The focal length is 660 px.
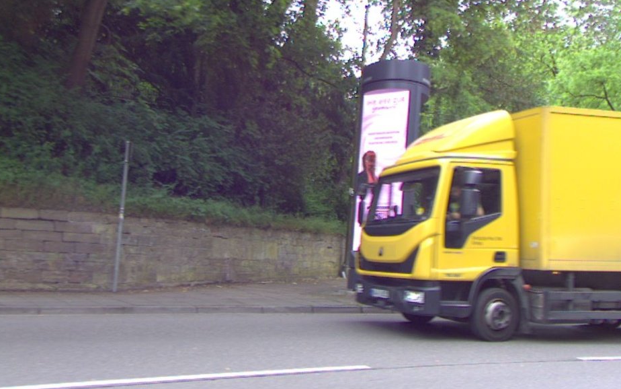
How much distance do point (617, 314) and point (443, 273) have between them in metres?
2.94

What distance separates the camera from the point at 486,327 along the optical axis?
10429mm

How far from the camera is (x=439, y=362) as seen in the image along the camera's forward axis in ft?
24.5

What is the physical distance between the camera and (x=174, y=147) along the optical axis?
51.1ft

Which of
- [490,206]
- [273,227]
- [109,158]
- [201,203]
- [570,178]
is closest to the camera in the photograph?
[490,206]

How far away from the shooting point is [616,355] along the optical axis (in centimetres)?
865

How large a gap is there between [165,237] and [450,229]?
6837mm

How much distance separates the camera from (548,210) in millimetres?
10411

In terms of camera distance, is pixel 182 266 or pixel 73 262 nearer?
pixel 73 262

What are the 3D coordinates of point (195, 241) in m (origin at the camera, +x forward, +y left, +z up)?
(15.18, 2.68, -1.06)

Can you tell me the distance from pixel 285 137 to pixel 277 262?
3460mm

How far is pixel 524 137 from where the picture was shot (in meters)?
10.3

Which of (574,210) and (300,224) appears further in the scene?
(300,224)

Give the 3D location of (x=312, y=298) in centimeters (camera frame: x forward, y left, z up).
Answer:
(1213, 0, -183)

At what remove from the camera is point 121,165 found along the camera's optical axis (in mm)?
14492

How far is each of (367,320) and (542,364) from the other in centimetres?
327

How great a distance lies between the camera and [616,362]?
8.32m

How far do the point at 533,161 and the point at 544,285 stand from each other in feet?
5.76

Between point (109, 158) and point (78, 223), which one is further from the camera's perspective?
point (109, 158)

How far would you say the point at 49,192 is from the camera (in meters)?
12.2

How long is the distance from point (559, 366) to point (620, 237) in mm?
3420

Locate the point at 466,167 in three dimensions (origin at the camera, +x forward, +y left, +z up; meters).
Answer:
(9.91, -2.15, 0.35)

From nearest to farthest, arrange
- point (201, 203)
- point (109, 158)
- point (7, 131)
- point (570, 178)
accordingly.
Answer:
point (570, 178)
point (7, 131)
point (109, 158)
point (201, 203)
